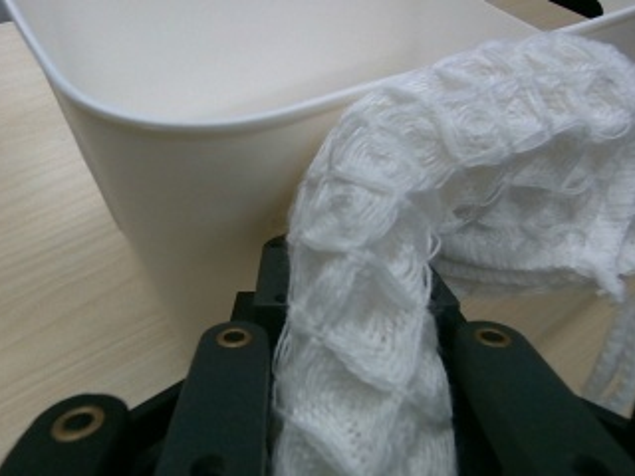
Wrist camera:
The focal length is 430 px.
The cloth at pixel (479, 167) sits 81 millimetres from the camera.
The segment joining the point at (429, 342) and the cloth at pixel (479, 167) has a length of 34 millimetres.
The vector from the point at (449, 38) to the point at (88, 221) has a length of 279 millimetres.
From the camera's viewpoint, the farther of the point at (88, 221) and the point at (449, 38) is the point at (449, 38).
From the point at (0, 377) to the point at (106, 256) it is 76 millimetres.
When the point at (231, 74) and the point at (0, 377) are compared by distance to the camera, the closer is the point at (0, 377).
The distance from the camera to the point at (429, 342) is 72 millimetres.
